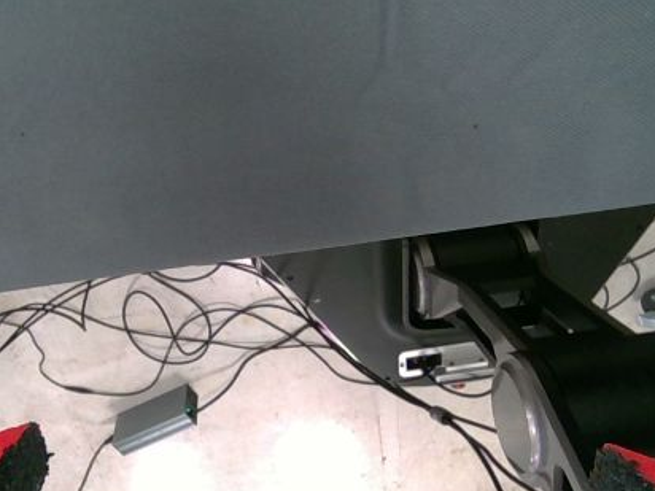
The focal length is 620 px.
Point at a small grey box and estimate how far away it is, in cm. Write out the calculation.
Location: (162, 415)
Opposite edges: (113, 437), (196, 402)
Size in pixels = √((196 - 113)² + (437 - 402)²) = 90 px
Physical size ≈ 21.2 cm
Depth = focal length · physical size / size in pixels = 620 · 21.2 / 90 = 146.0 cm
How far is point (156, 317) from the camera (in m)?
1.314
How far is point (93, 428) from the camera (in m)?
1.500
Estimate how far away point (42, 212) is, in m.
0.224
